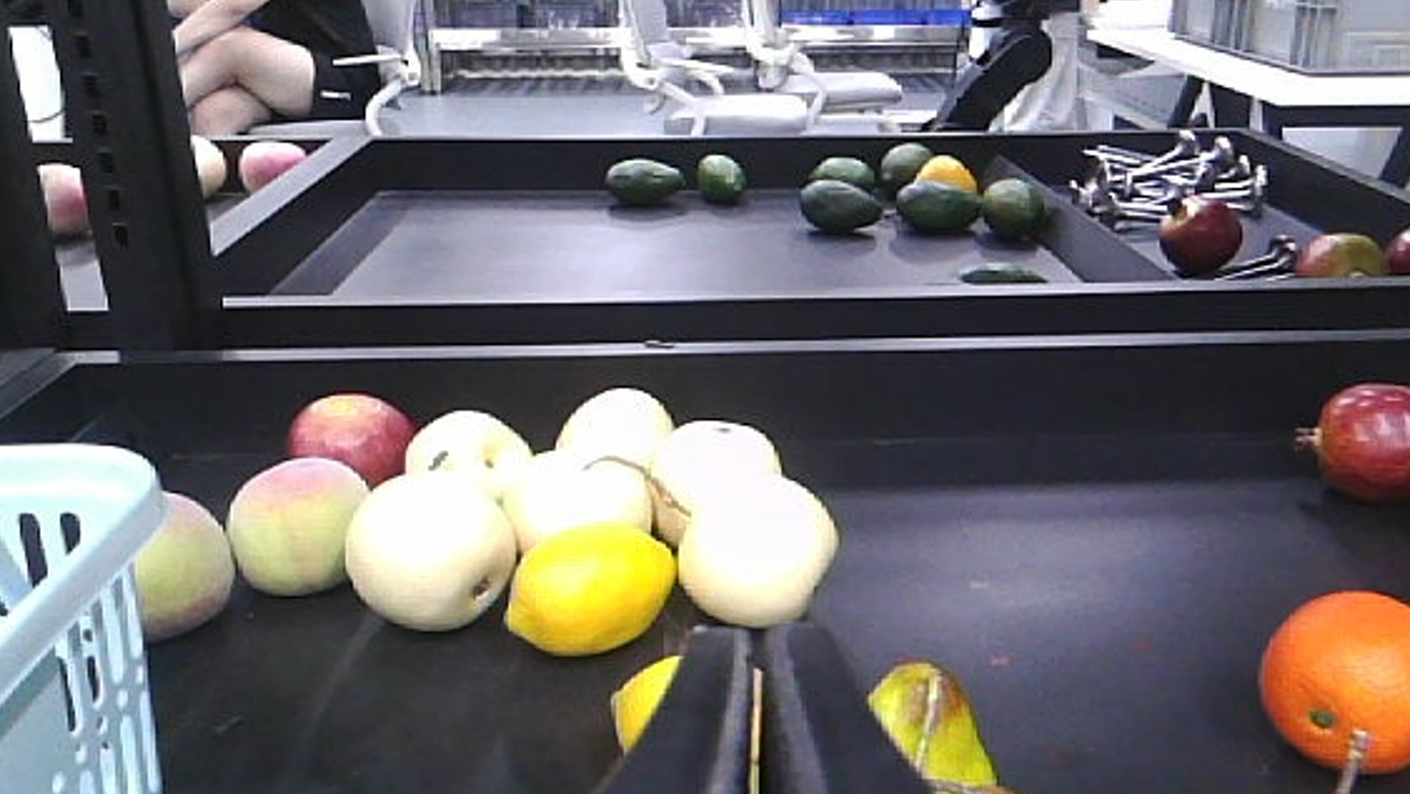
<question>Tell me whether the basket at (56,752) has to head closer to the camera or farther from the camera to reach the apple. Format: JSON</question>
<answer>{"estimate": "farther"}</answer>
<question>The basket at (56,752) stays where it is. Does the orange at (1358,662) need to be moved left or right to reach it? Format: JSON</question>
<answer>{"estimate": "left"}</answer>
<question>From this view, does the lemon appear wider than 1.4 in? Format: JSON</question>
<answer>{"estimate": true}</answer>
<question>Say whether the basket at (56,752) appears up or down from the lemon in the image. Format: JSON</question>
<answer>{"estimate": "down"}</answer>
